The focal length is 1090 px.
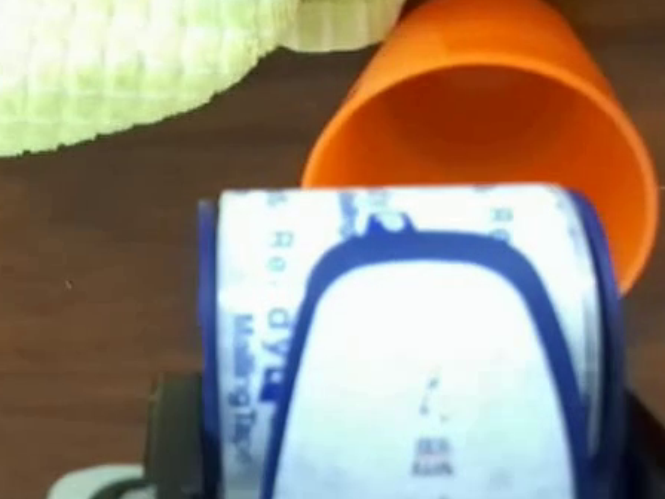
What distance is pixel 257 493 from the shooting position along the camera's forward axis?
0.145 metres

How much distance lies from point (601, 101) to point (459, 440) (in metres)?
0.110

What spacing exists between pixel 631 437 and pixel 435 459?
1.03 inches

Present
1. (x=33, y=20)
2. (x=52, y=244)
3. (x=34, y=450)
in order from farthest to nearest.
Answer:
1. (x=34, y=450)
2. (x=52, y=244)
3. (x=33, y=20)

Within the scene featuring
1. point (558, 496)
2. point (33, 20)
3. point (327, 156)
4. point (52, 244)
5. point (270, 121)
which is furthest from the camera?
point (52, 244)

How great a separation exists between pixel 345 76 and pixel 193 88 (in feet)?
0.194

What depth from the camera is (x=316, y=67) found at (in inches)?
12.60

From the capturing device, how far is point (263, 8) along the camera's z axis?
260 millimetres

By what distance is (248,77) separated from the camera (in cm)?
32.4

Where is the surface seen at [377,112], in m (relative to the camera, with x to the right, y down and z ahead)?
(0.011, -0.037, 0.304)

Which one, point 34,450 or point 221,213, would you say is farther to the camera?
point 34,450

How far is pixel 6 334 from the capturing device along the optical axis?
385 millimetres

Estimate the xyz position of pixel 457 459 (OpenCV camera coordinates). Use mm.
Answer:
(16, 27, 143)

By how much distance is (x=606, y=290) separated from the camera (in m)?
0.149

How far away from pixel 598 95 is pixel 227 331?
0.379 ft

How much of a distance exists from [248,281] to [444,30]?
129 millimetres

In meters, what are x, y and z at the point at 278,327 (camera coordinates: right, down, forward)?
(-0.007, 0.010, 0.145)

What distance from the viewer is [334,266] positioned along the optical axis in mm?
145

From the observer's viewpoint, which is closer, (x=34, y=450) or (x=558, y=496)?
(x=558, y=496)

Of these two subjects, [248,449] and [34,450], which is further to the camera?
[34,450]

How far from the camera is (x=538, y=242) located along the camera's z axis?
14.9 centimetres

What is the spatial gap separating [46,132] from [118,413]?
5.75 inches

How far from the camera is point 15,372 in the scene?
0.393 metres
